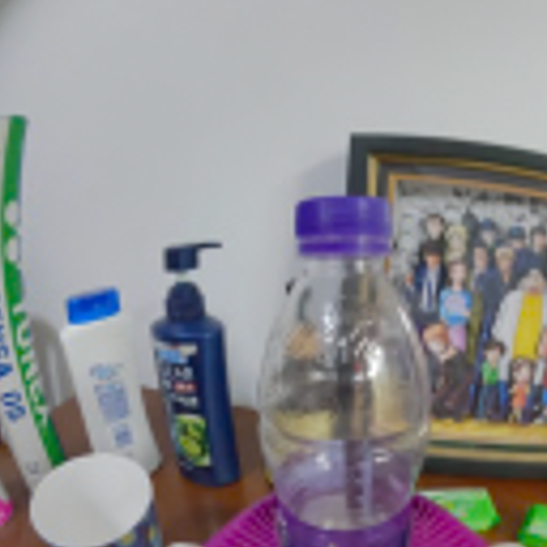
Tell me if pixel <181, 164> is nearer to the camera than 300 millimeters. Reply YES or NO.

NO.

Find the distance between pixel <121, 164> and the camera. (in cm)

53.5 centimeters.

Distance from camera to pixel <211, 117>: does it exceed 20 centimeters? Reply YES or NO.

YES.

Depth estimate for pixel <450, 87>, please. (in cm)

36.4 centimeters.

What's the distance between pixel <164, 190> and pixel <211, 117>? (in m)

0.119 meters.

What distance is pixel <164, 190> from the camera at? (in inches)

20.1 inches.

